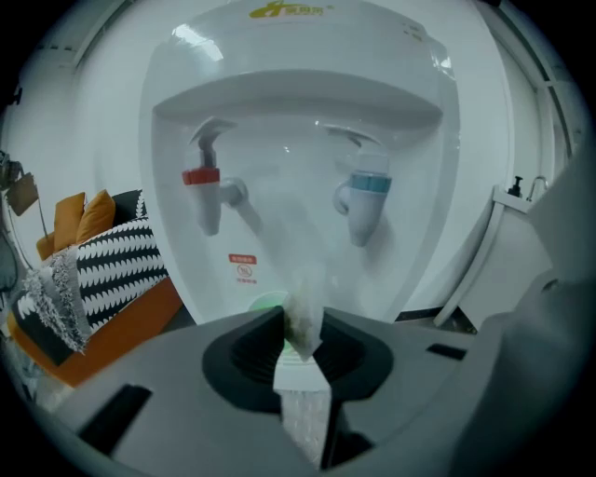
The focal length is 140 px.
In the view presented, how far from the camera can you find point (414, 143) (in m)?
0.082

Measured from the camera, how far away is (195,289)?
15.0 cm

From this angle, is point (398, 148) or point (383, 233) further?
point (383, 233)

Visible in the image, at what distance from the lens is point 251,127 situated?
0.304 feet

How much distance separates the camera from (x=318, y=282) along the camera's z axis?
0.156 metres

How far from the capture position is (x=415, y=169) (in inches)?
3.63

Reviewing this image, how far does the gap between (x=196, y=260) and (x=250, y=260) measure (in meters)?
0.067

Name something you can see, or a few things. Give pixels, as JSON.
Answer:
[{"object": "water dispenser", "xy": [299, 140]}, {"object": "teabag", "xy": [304, 313]}]

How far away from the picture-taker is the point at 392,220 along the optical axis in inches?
4.71

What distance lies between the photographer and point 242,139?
98 mm

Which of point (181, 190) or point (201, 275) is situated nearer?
point (181, 190)

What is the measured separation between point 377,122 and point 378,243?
0.363 ft

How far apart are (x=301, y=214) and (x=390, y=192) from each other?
3.32 inches

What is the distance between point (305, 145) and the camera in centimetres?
10.2

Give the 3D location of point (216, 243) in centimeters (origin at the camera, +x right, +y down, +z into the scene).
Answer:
(-9.0, 0.5, 14.2)

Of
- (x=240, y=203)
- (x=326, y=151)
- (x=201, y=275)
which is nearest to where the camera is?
(x=326, y=151)

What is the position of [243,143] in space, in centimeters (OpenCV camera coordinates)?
(-4.5, -7.9, 10.0)
